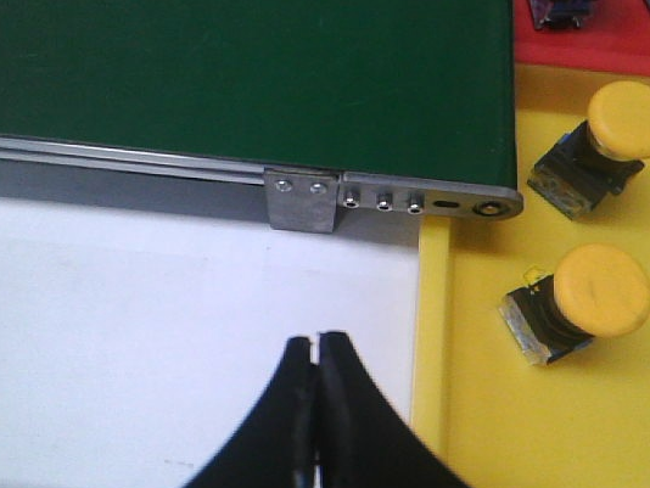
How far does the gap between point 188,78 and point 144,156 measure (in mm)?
42

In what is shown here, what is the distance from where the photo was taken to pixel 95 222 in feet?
1.050

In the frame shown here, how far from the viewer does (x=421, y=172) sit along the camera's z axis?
260mm

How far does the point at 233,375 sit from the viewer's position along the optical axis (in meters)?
0.298

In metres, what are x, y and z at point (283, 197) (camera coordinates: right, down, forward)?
(-0.020, -0.022, 0.281)

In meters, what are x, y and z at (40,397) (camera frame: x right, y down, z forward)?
(-0.136, 0.073, 0.291)

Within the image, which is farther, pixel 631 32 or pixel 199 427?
pixel 631 32

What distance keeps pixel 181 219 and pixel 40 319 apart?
8.5 cm

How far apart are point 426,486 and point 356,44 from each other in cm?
24.4

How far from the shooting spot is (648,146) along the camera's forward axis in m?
0.260

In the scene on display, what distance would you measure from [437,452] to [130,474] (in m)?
0.140

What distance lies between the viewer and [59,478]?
28.0 centimetres

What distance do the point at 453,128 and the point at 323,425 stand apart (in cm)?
20.1

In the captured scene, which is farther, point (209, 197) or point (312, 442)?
point (209, 197)

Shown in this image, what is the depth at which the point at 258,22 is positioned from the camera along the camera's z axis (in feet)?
0.922

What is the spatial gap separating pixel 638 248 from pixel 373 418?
0.291 m

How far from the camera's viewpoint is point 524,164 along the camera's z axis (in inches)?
13.40

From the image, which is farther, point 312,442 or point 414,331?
point 414,331

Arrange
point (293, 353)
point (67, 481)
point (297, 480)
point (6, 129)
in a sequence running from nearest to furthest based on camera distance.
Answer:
point (297, 480) → point (293, 353) → point (6, 129) → point (67, 481)

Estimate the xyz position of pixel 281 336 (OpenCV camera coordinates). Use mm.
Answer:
(-22, 47, 305)

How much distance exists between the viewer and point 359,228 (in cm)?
32.7

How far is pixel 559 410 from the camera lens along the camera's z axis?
29.7cm

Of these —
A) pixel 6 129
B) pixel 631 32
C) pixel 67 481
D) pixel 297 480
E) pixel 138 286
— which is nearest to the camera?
pixel 297 480
